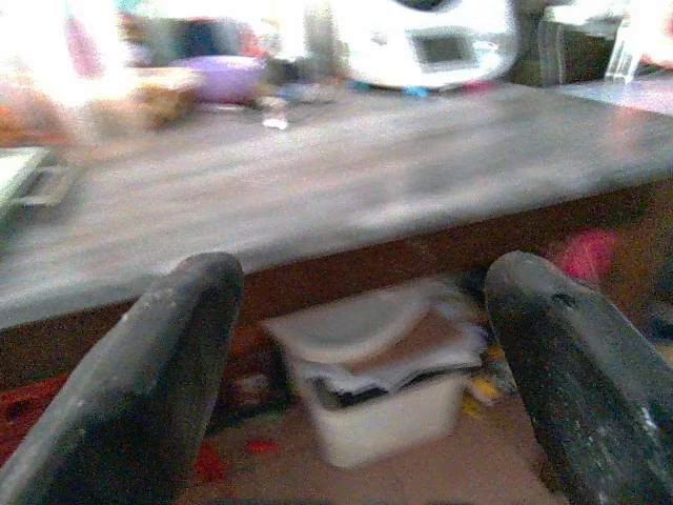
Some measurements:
**Question:** what is distance of the spot at x=368, y=205 to the camera
No need to be exact.
**Answer:** It's about 13 inches away.

**Question:** Estimate depth: the spot at x=233, y=311. No need to be exact.
**Answer:** Maybe 4 inches.

**Question:** The spot at x=441, y=156 is how far from the camera? No need to be exact.
**Answer:** The camera is 17 inches from the spot at x=441, y=156.

**Question:** Which is nearer in depth, the spot at x=282, y=58 or the spot at x=44, y=146?
**Answer:** The spot at x=44, y=146 is closer.

**Question:** Find the depth of the spot at x=491, y=221. No need to be exact.
**Answer:** Approximately 14 inches.

**Question:** What is the depth value of the spot at x=349, y=85? No need to be exact.
**Answer:** Its depth is about 31 inches.

